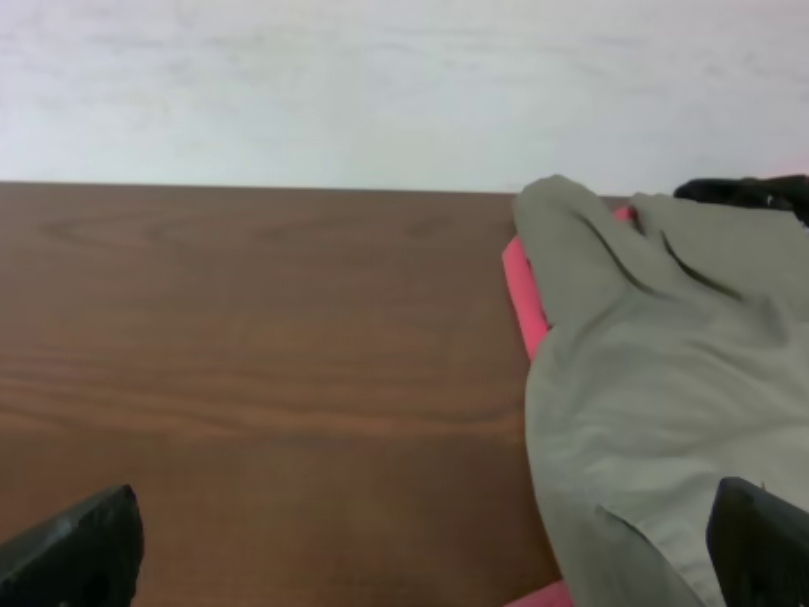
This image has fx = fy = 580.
> is the khaki at pixel column 747, row 411 more right than the gripper fingers
yes
> Estimate the distance from the camera to the khaki at pixel column 747, row 411. Use inches. Leave out the unit.
12.1
